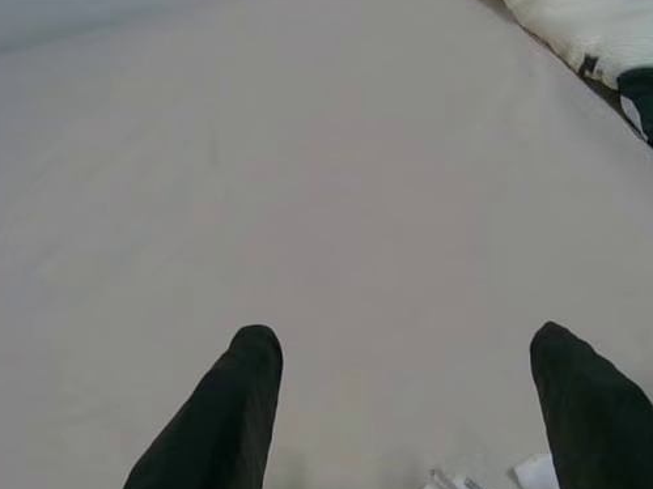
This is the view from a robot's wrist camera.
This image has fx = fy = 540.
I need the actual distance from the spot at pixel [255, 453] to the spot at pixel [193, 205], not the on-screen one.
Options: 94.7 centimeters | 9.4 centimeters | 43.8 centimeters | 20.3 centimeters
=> 43.8 centimeters
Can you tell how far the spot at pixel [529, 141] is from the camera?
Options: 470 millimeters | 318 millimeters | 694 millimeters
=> 470 millimeters
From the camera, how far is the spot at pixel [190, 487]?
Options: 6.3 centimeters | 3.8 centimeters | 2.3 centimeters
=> 6.3 centimeters
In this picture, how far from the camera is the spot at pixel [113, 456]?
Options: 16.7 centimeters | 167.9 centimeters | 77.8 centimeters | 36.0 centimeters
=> 36.0 centimeters
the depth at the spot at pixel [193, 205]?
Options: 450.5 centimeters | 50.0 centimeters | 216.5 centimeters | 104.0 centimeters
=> 50.0 centimeters
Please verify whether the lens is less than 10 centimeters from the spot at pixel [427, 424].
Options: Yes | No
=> No
